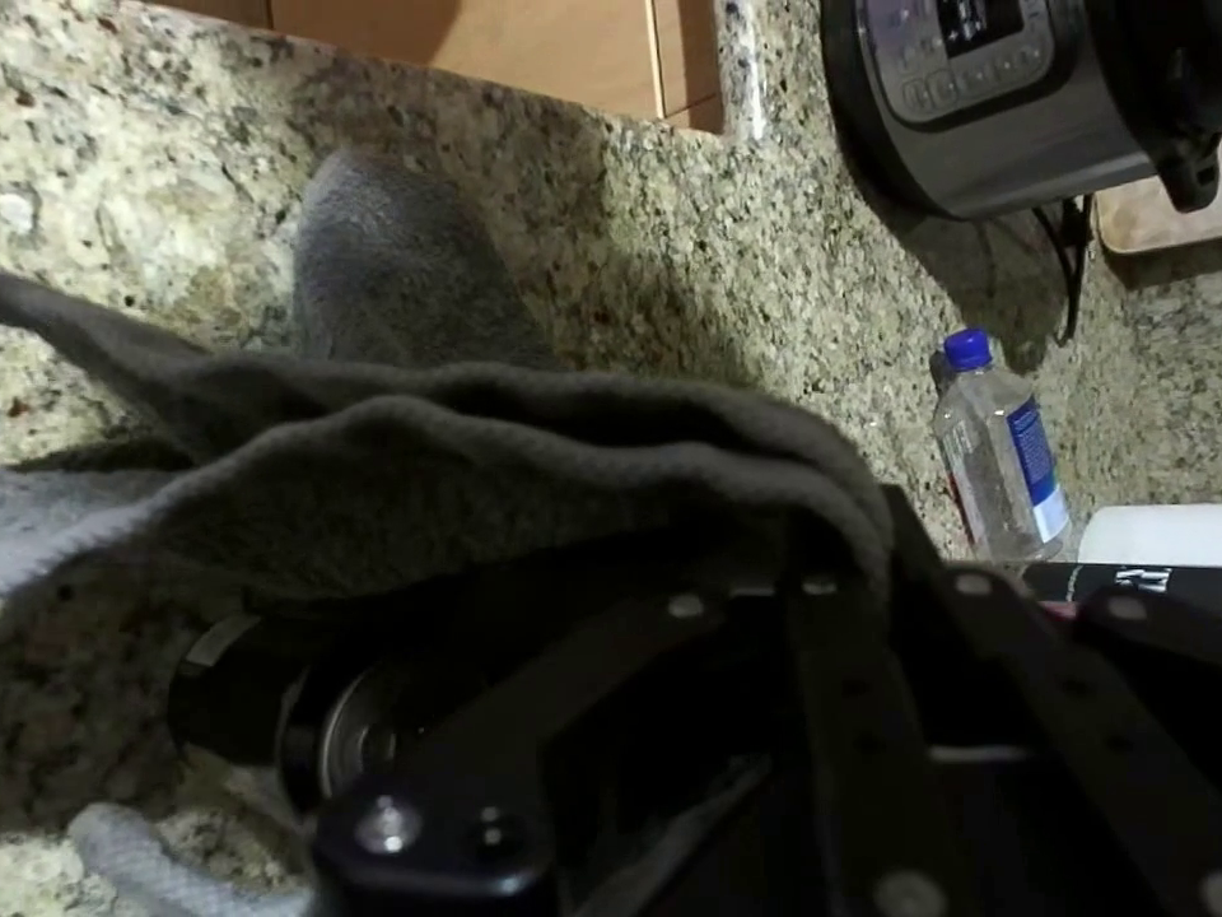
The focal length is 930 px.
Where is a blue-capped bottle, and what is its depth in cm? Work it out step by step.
Location: (987, 415)
Opposite edges: (959, 331), (1027, 559)
Apparent size = sqrt((1027 - 959)^2 + (559 - 331)^2) = 238 px
Physical size ≈ 17.8 cm
Distance = focal length * physical size / apparent size = 930 * 17.8 / 238 = 69.6 cm
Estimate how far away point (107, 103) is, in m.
0.328
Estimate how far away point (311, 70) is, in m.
0.382
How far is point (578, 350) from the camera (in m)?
0.469
